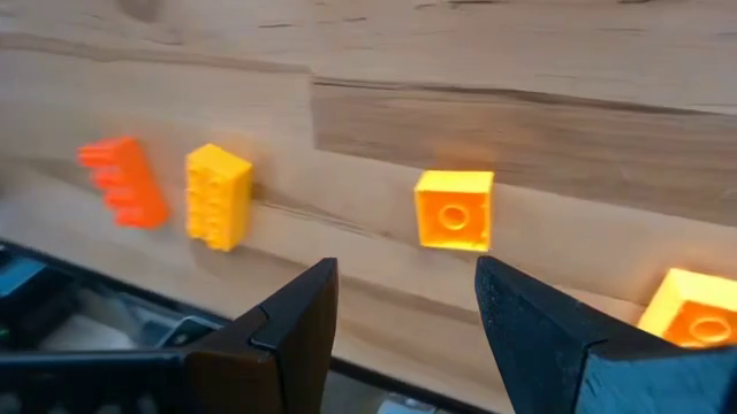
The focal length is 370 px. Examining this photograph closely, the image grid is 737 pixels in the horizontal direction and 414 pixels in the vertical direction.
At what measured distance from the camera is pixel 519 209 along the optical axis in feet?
0.605

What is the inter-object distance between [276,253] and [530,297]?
21.5 cm

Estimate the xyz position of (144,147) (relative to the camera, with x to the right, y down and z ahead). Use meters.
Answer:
(-0.161, -0.042, 0.257)

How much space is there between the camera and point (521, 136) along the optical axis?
16.6cm

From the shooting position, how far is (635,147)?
15.2 centimetres

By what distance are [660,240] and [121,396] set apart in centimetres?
20.2

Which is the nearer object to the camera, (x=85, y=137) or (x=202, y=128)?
(x=202, y=128)

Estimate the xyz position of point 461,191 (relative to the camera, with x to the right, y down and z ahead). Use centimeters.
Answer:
(3.7, -0.7, 16.4)

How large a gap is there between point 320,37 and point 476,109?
0.079 meters

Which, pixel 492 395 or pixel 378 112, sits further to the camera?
pixel 492 395

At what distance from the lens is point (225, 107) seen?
0.703ft

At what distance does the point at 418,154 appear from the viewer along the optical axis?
0.616 ft

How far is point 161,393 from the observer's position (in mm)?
36

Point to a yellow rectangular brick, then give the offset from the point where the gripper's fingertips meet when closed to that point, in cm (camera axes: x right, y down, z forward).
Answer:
(217, 196), offset (-10.6, -2.6, 11.4)

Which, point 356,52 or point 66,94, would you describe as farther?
point 66,94

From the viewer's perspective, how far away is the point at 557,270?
0.194 meters

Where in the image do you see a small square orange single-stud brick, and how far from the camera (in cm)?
(455, 209), 17.1 cm

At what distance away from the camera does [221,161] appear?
0.728 ft

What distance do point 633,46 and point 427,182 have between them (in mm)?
94
